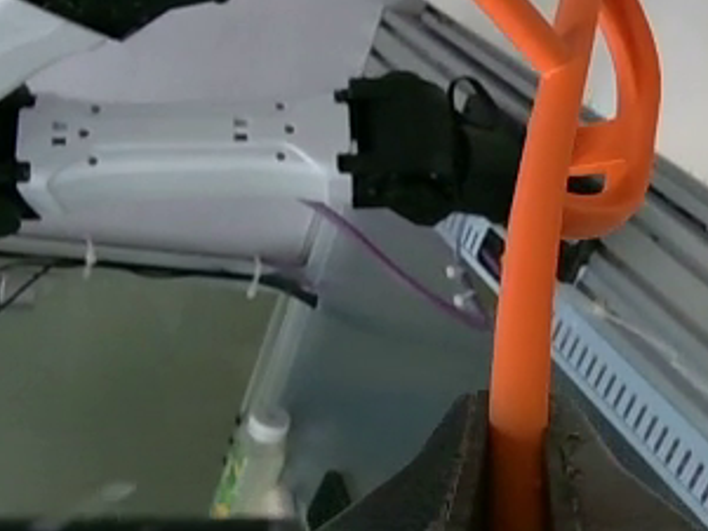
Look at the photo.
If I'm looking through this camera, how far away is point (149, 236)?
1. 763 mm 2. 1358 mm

2. 1358 mm

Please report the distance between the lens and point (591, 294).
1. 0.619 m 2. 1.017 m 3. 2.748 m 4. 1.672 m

1. 0.619 m

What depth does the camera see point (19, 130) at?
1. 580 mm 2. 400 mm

1. 580 mm

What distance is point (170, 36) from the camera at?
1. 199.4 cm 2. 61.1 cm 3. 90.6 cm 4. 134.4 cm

3. 90.6 cm

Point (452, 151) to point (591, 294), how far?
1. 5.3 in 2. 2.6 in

1. 5.3 in

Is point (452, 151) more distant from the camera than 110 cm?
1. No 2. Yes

1. No

